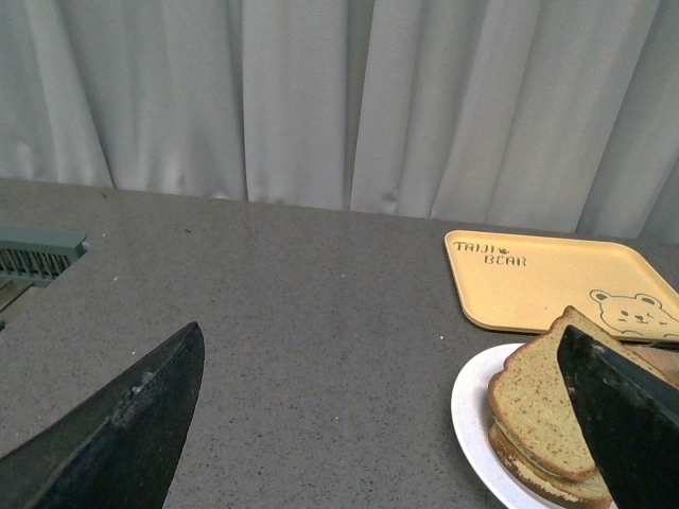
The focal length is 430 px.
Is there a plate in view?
yes
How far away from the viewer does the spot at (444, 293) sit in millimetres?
573
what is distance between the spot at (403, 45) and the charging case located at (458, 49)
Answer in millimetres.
not visible
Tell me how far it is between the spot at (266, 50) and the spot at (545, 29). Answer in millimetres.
388
